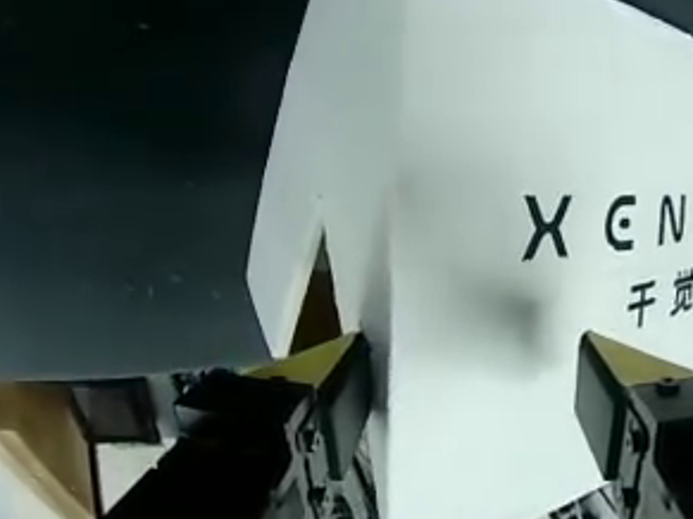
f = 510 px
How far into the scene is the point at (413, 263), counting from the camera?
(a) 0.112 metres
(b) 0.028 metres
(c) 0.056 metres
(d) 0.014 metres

a

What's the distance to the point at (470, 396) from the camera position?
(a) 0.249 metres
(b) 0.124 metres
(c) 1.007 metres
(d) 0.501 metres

b

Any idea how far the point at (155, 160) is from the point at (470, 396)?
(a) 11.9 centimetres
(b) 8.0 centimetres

a

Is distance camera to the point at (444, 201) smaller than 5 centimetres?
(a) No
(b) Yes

a

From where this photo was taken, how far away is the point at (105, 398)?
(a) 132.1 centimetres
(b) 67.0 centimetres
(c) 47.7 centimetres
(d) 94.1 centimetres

d

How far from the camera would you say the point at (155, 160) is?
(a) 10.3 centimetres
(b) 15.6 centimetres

b

